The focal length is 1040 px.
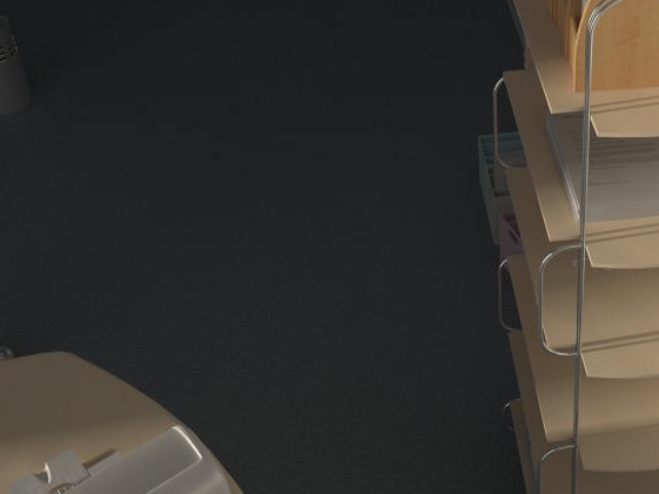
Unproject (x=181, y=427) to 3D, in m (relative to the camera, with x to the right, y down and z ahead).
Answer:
(-0.25, 0.30, 1.80)

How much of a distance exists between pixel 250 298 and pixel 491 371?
0.83 meters

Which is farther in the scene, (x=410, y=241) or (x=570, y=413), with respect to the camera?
(x=410, y=241)

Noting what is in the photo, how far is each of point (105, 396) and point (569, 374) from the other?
93 cm

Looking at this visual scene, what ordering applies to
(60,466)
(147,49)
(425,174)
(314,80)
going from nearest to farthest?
(60,466) < (425,174) < (314,80) < (147,49)

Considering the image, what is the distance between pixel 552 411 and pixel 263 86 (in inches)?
105

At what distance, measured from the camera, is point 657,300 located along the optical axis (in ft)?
6.24

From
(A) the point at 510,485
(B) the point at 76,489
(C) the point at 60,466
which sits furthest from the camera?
(A) the point at 510,485

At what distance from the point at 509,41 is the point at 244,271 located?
1.76 metres

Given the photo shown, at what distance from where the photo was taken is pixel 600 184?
1.72 meters

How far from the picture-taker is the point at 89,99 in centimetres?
449

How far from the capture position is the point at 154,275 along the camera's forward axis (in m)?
3.53

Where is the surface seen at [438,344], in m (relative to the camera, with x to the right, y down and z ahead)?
(0.33, 0.29, 3.12)

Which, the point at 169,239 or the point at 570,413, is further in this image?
the point at 169,239

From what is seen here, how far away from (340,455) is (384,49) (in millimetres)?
2234

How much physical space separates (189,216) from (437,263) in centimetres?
94

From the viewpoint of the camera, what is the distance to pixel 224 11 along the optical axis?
502cm

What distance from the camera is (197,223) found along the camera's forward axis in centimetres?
372

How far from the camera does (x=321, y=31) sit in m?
4.75

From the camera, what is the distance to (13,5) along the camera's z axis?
17.5 feet

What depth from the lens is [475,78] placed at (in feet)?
14.0

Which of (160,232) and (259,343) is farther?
(160,232)

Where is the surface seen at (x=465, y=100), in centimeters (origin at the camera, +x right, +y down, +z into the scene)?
(55, -59, 415)
